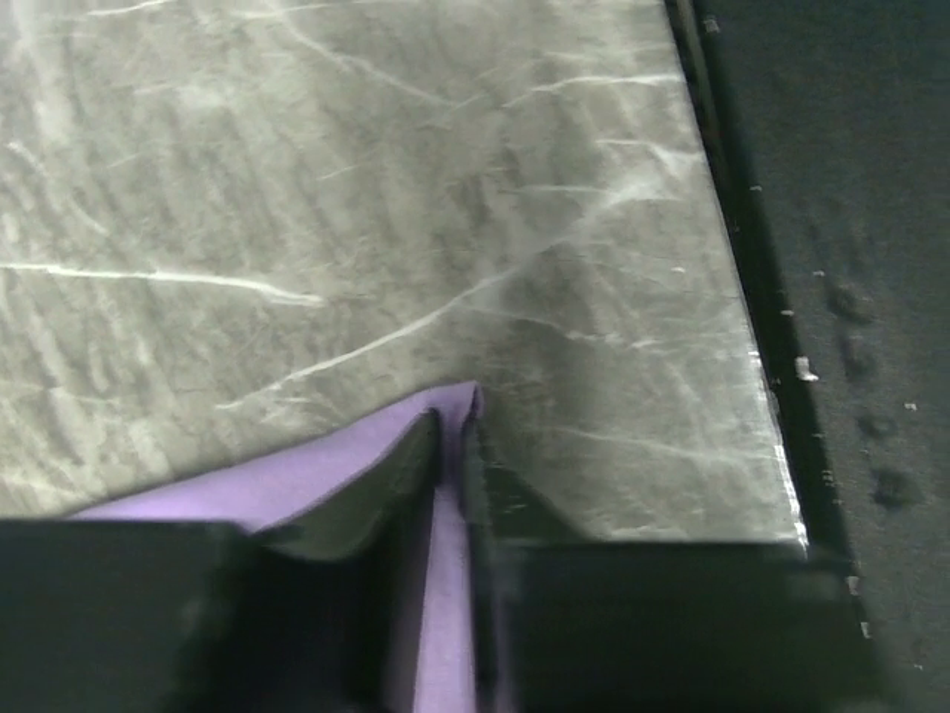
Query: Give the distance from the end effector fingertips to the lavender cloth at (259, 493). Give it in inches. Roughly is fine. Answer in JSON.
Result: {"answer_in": 3}
